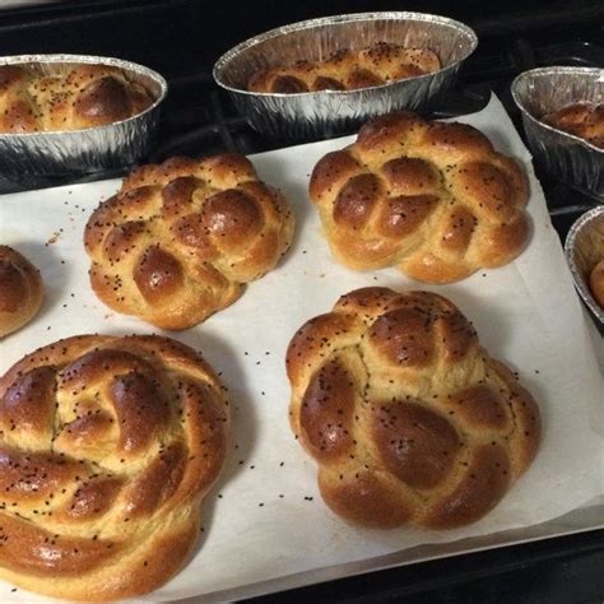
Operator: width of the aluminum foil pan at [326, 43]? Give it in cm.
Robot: 9.1
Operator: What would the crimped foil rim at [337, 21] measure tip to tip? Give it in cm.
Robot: 21.0
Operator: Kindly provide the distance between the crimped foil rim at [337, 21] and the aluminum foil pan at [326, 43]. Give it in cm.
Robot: 2.2
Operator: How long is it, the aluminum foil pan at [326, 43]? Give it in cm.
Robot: 20.5
